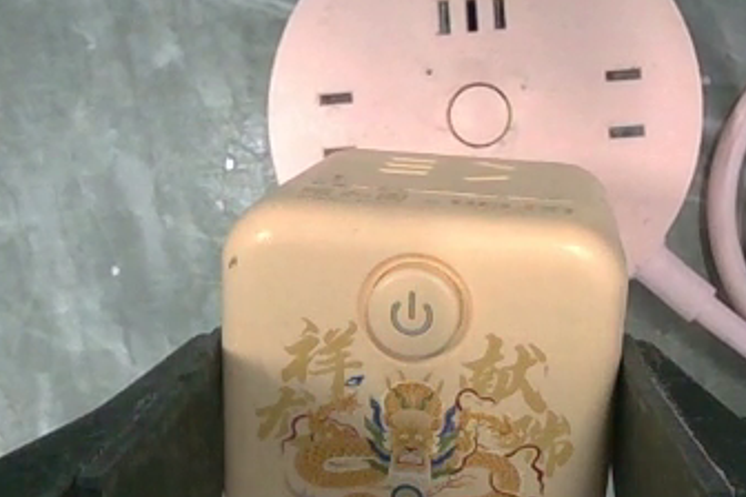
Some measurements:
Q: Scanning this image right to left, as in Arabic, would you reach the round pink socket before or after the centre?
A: before
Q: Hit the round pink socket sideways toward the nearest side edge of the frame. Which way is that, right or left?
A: right
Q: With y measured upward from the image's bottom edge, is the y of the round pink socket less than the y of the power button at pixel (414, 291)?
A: no
